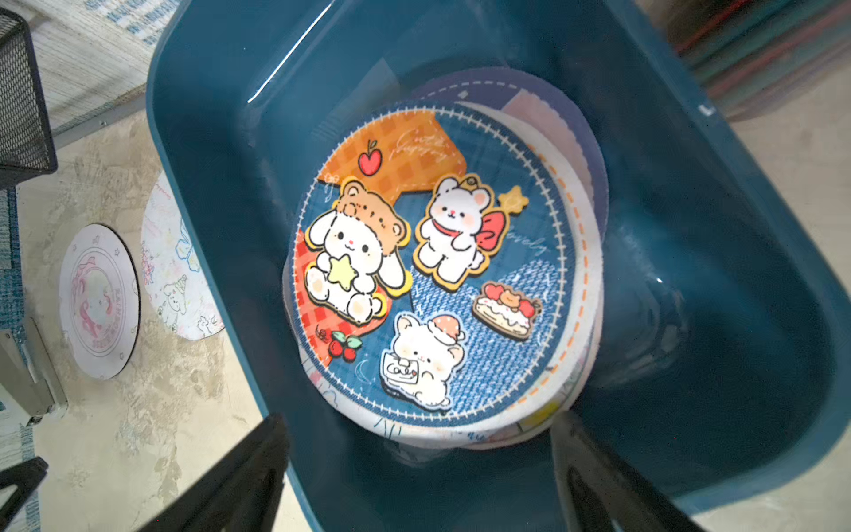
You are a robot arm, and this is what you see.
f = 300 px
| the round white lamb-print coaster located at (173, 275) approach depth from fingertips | 8.6 in |
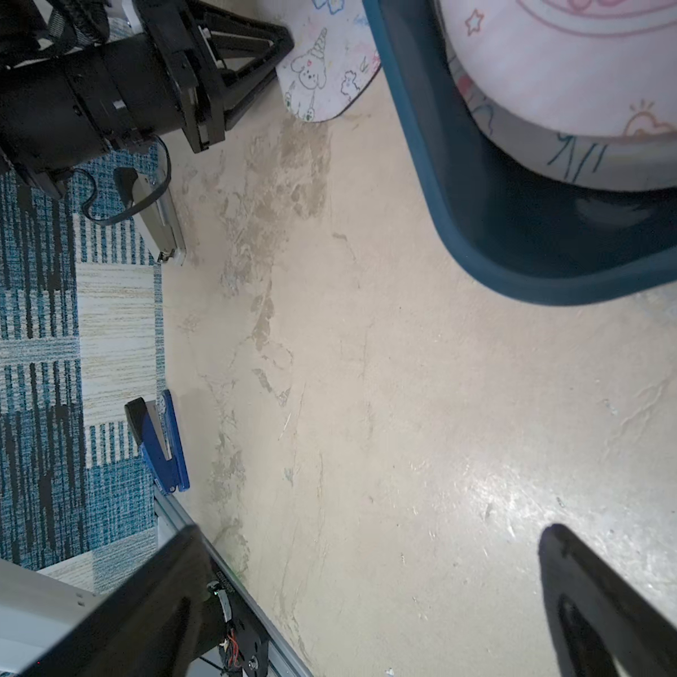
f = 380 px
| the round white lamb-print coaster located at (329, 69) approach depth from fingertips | 11.2 in |
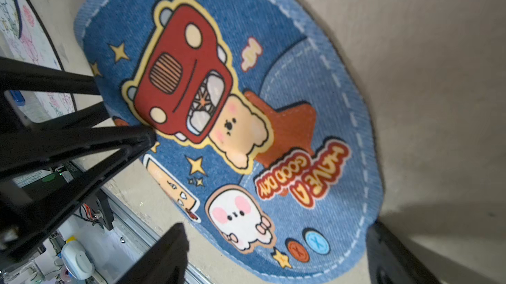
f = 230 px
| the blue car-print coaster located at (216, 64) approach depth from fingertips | 1.2 in |
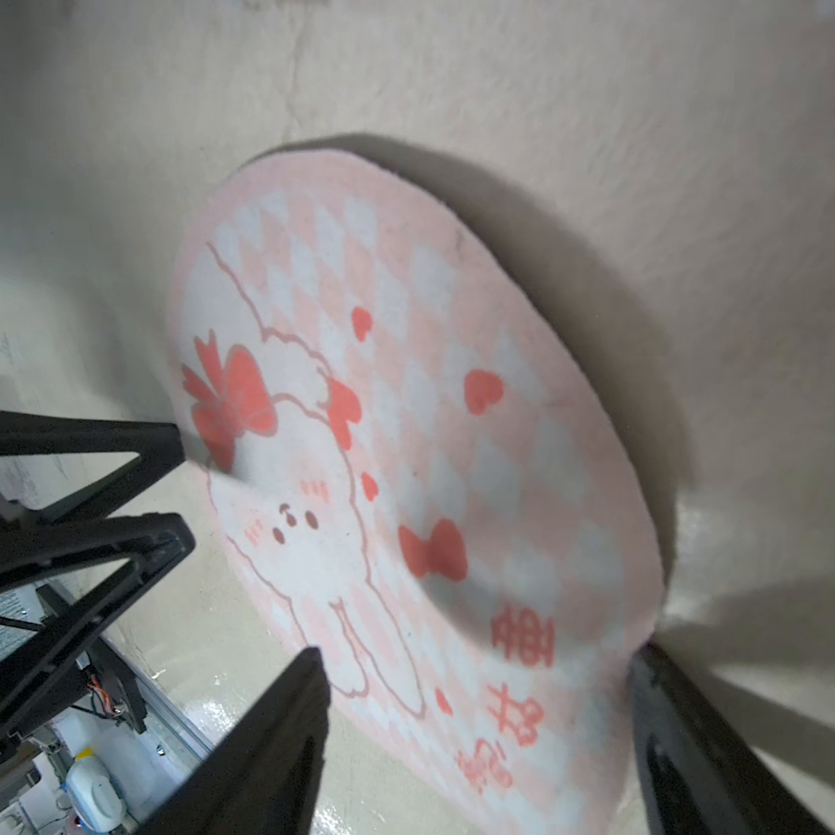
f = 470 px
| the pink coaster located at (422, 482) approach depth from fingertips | 0.9 in |
